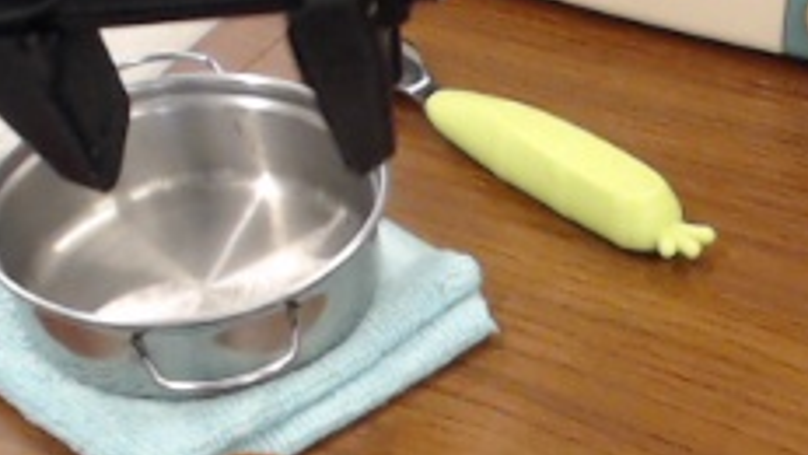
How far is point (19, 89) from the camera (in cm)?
39.3
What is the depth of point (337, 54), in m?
0.384
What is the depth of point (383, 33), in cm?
38.8
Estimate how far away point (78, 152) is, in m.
0.411
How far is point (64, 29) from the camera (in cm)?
39.3
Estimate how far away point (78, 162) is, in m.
0.414
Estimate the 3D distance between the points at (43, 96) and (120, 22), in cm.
2.0
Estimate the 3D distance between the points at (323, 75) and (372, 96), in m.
0.010
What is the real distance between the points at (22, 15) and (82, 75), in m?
0.027
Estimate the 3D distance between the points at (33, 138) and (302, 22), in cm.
6.6
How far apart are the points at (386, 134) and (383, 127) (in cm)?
0.3
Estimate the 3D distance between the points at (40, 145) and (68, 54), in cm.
1.8
